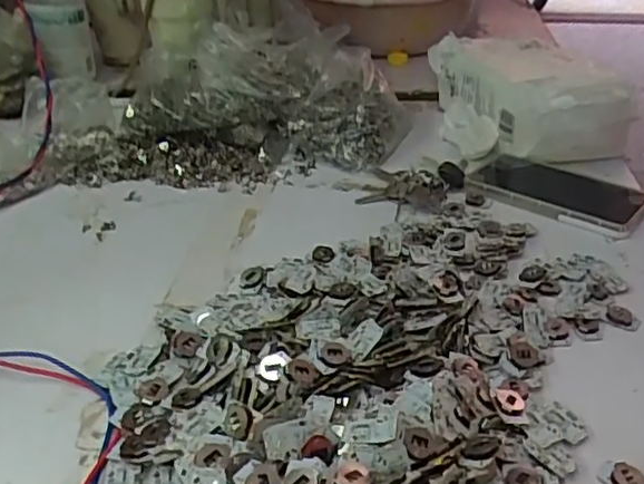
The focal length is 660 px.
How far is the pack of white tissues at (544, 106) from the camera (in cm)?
70.9
